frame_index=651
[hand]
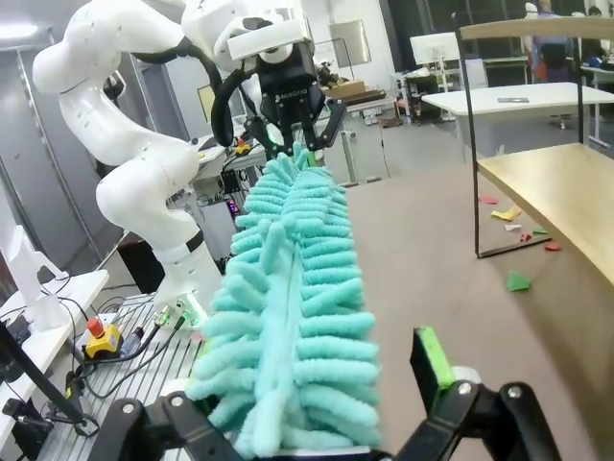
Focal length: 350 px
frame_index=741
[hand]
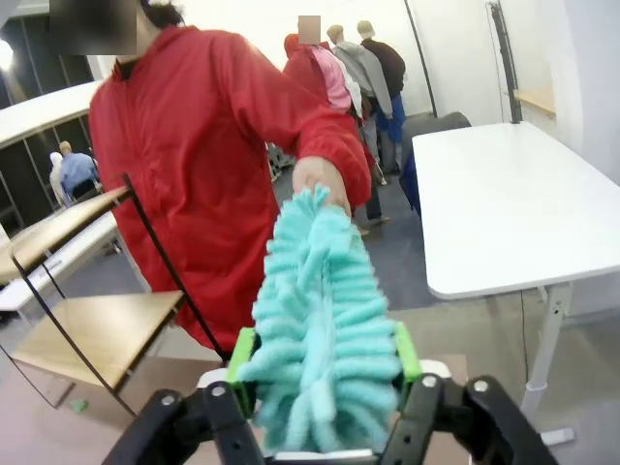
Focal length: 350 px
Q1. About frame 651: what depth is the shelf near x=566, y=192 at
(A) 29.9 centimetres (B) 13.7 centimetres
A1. (A) 29.9 centimetres

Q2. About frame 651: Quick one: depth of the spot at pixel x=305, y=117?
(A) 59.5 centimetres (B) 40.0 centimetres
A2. (B) 40.0 centimetres

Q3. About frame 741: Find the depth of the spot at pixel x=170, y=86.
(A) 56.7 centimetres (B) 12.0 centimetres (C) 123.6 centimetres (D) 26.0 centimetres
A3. (A) 56.7 centimetres

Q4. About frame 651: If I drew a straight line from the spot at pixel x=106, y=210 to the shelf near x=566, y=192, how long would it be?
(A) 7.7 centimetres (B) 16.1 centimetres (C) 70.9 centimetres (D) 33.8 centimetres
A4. (C) 70.9 centimetres

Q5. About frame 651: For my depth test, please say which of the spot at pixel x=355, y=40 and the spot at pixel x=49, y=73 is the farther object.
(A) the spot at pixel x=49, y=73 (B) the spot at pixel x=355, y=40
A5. (B) the spot at pixel x=355, y=40

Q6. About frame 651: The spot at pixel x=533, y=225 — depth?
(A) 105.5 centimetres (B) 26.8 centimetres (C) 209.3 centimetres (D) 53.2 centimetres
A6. (D) 53.2 centimetres

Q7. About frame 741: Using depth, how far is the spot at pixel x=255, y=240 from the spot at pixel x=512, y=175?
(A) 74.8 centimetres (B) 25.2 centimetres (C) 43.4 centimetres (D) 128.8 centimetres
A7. (A) 74.8 centimetres

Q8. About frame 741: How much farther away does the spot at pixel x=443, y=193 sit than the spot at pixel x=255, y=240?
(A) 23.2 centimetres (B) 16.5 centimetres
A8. (A) 23.2 centimetres

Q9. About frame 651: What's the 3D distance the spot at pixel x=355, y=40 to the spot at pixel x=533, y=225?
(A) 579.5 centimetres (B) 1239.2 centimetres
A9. (A) 579.5 centimetres

